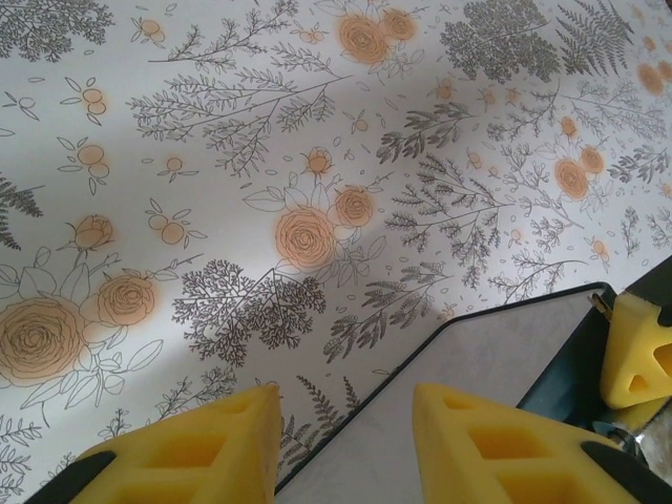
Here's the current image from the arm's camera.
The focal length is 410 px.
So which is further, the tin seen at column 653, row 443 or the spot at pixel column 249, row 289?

The spot at pixel column 249, row 289

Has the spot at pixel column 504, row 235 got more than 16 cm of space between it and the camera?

Yes

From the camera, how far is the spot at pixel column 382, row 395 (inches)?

About 9.4 in

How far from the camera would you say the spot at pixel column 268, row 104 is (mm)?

About 272 mm

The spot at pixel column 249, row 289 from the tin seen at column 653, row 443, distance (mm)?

About 190 mm

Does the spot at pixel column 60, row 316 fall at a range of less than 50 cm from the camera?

Yes

